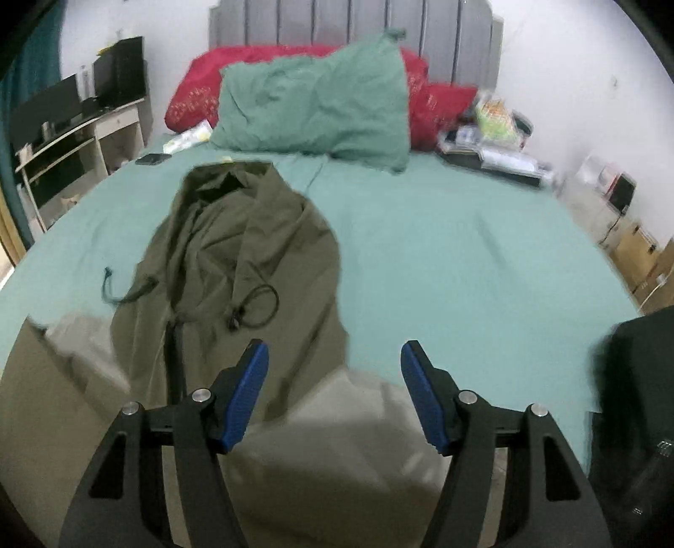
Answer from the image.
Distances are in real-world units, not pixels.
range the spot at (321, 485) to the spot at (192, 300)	198 millimetres
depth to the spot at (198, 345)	201 millimetres
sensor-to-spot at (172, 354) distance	190 millimetres
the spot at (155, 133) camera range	1192 millimetres
